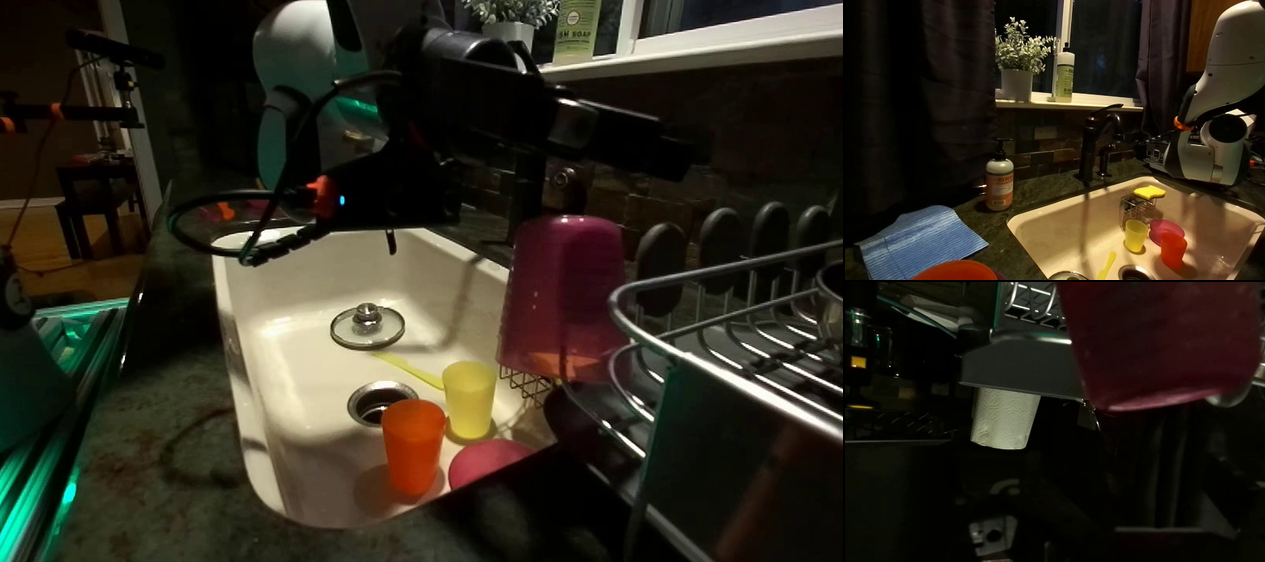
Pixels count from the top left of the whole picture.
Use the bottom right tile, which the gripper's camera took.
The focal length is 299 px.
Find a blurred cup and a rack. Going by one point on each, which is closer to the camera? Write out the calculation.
Blurred cup: pixel (1165, 343), depth ~ 8.3 cm
Rack: pixel (1034, 335), depth ~ 15.8 cm
Comparison: 8.3 < 15.8
Closer to the camera: blurred cup
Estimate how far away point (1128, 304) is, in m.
0.085
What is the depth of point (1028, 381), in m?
0.462
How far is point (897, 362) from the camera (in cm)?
97.5
